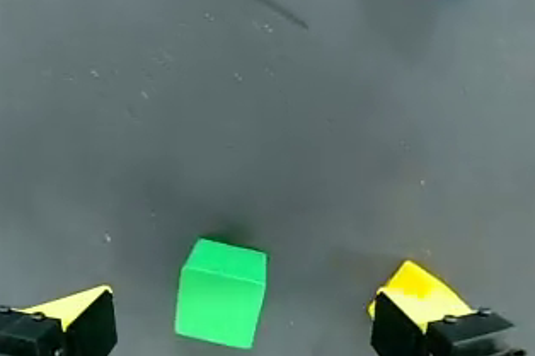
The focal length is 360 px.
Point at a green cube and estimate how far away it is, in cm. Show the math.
Position in the image: (222, 292)
Edges: (179, 284), (262, 302)
Apparent span = sqrt((262 - 179)^2 + (302 - 284)^2) = 85 px
True span: about 3.0 cm
Depth = focal length * true span / apparent span = 360 * 3.0 / 85 = 12.7 cm
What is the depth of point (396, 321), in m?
0.091
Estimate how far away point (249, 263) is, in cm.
13.4
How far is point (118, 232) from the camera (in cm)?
15.2
